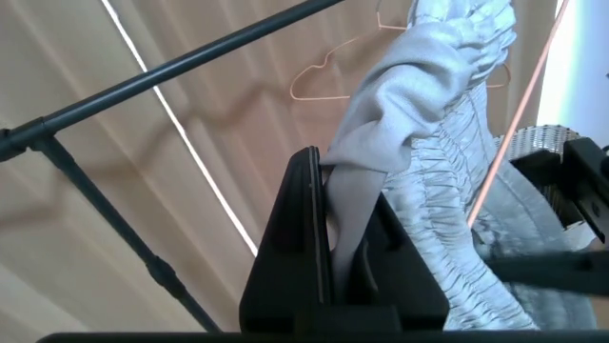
Of the surface at column 64, row 96 and the surface at column 147, row 299, the one with the larger depth is the surface at column 147, row 299.
Along the camera's viewing axis, the surface at column 408, row 115 is 3.7 inches out.
When the surface at column 248, row 188 and the surface at column 130, row 217 are compared by distance to the camera, the closer is the surface at column 130, row 217.
The depth of the surface at column 97, row 279 is 27.7 inches.
The direct distance between the surface at column 248, row 188 and the surface at column 64, row 96 works out to 16.4 inches.
The camera sees the surface at column 279, row 128 at a depth of 30.5 inches.
The estimated distance from the surface at column 279, row 128 to the surface at column 97, row 279 is 21.5 inches.
